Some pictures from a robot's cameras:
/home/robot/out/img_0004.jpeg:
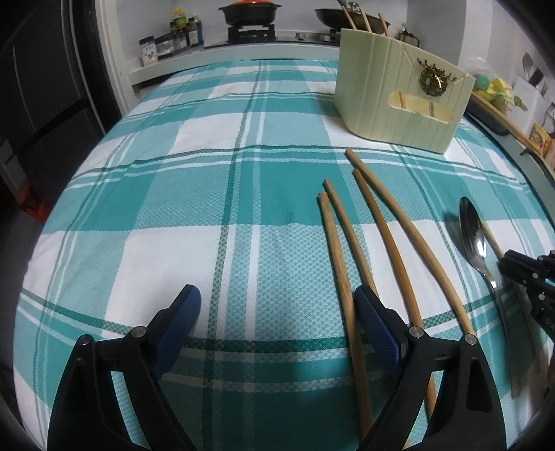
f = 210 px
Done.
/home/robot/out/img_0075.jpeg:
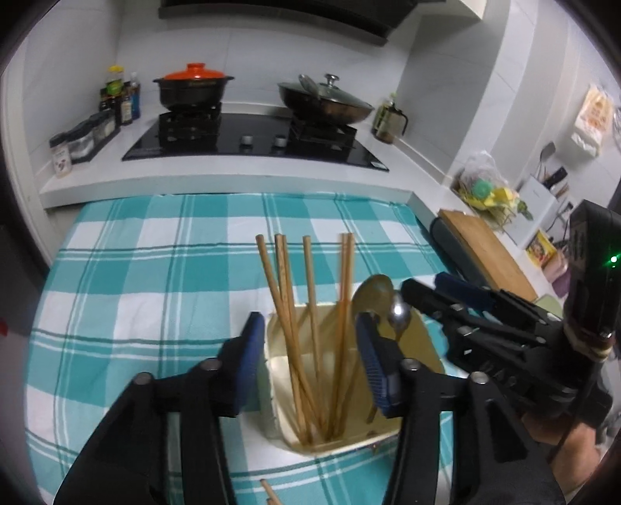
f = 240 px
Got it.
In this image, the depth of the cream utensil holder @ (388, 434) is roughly 5.4 inches.
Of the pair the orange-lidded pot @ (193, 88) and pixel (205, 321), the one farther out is the orange-lidded pot @ (193, 88).
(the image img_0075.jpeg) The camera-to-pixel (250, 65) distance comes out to 27.4 inches.
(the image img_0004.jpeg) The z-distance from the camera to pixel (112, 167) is 7.6 inches.
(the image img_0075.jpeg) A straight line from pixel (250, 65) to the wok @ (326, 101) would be 18.0 inches long.
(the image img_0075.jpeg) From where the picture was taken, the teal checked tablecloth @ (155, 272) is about 12.5 inches away.
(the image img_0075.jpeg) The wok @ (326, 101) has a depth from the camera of 21.3 inches.
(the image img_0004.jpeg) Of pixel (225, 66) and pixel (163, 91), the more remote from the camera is pixel (225, 66).
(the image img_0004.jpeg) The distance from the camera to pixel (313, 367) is 3.6 inches.
